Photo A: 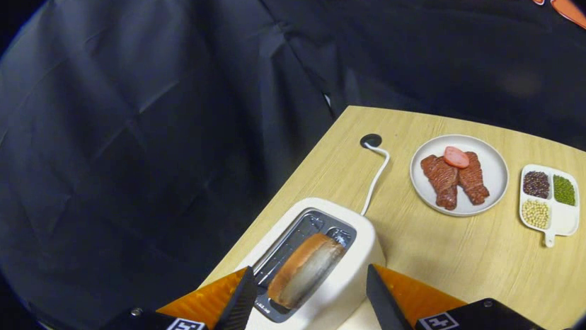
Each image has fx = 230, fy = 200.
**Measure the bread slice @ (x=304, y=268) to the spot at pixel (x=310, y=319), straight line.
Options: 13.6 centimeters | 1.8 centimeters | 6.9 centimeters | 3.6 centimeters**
6.9 centimeters

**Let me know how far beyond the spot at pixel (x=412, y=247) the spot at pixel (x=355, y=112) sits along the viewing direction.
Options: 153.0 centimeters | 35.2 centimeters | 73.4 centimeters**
35.2 centimeters

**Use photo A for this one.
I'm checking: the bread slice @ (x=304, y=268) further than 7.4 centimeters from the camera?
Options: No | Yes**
Yes

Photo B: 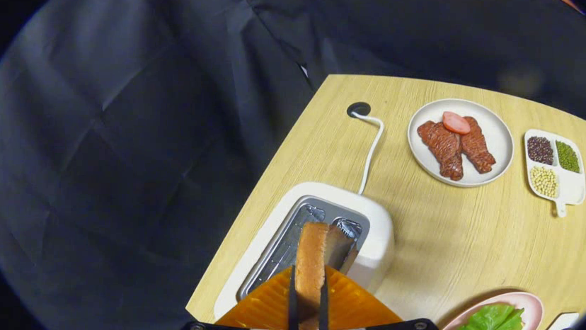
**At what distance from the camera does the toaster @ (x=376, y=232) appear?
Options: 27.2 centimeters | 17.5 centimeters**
17.5 centimeters

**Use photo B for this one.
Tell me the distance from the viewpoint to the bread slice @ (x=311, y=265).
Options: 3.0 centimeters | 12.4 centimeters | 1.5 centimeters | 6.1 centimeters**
12.4 centimeters

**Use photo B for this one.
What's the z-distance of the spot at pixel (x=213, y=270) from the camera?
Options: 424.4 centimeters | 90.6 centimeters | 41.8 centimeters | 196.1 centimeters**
41.8 centimeters

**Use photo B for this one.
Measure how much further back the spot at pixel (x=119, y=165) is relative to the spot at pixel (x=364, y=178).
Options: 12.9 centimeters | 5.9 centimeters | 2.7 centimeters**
12.9 centimeters

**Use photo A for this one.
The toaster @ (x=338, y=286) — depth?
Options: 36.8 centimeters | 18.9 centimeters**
18.9 centimeters

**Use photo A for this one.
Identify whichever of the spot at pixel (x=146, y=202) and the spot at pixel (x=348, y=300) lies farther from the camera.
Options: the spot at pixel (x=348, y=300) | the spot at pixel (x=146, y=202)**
the spot at pixel (x=146, y=202)

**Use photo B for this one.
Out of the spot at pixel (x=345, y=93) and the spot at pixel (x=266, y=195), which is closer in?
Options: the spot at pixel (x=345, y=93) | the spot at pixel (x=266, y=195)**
the spot at pixel (x=266, y=195)

